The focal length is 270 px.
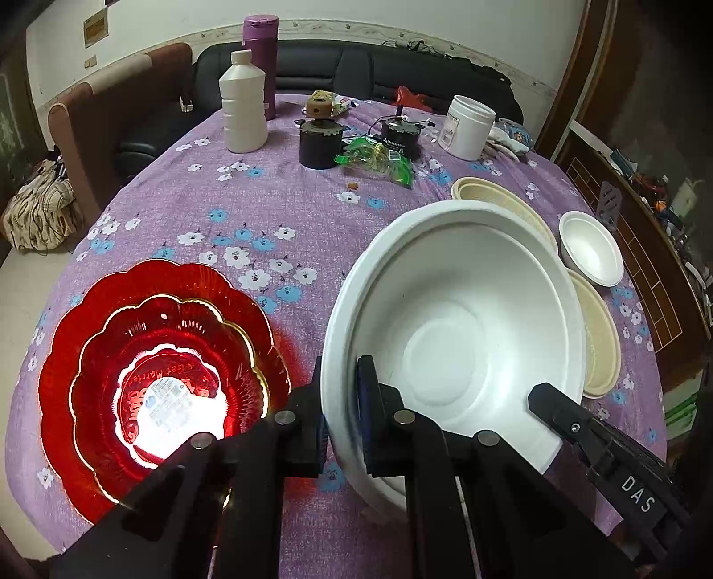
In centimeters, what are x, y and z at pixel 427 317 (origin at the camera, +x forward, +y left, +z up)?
(15.4, -4.9, -1.5)

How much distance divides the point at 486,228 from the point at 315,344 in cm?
14.5

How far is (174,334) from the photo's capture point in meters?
0.179

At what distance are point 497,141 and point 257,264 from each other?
0.551 metres

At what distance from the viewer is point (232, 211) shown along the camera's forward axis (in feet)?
0.918

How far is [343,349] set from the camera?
0.309 ft

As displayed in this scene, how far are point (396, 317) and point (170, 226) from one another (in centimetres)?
25.1

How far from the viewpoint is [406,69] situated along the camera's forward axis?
1022 mm

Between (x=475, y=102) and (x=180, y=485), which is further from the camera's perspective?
(x=475, y=102)

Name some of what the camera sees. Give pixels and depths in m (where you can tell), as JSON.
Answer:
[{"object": "purple flowered tablecloth", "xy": [201, 214], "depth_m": 0.268}, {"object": "large white foam bowl", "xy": [455, 339], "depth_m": 0.155}, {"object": "white bottle", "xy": [243, 107], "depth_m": 0.302}, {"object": "green packet", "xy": [379, 161], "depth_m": 0.348}, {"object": "purple flask", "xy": [261, 58]}, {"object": "white jar", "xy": [468, 127], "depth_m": 0.373}]

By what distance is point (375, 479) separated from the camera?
3.34 inches

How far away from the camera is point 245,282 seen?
0.748 feet

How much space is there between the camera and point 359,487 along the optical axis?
0.082 m

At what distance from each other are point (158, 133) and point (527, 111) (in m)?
2.093

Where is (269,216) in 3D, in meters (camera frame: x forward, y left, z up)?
(0.282, 0.080, 0.082)

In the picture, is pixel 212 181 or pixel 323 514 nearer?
pixel 323 514

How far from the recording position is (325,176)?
33.5 cm

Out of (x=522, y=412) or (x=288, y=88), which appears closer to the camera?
(x=522, y=412)
